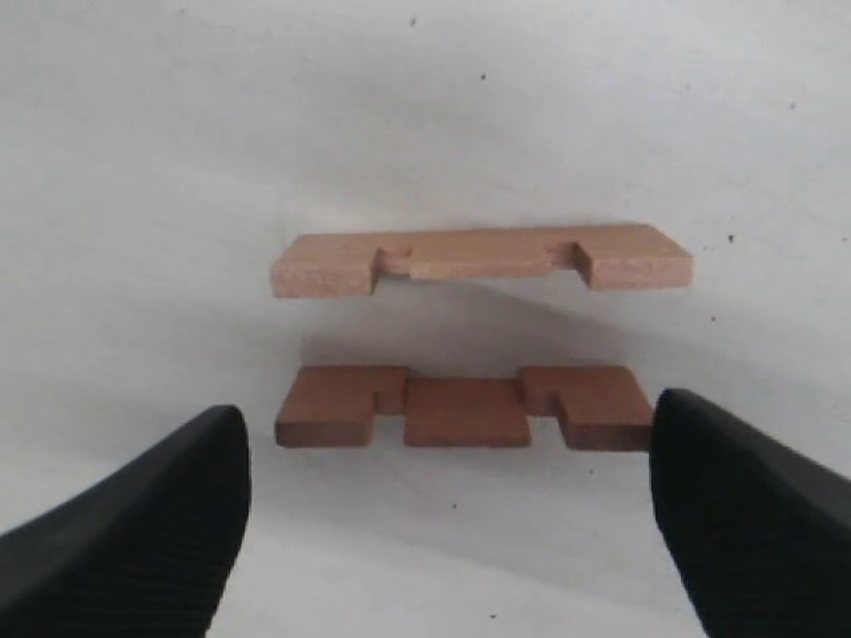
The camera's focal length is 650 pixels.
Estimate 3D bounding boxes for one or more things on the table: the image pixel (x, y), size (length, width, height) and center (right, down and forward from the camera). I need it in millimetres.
1. brown notched block: [613, 257]; [73, 7, 25]; [10, -12, 127] mm
2. brown notched block: [325, 407]; [24, 7, 24]; [-17, 17, 140] mm
3. brown notched block: [440, 412]; [25, 4, 21]; [8, 19, 141] mm

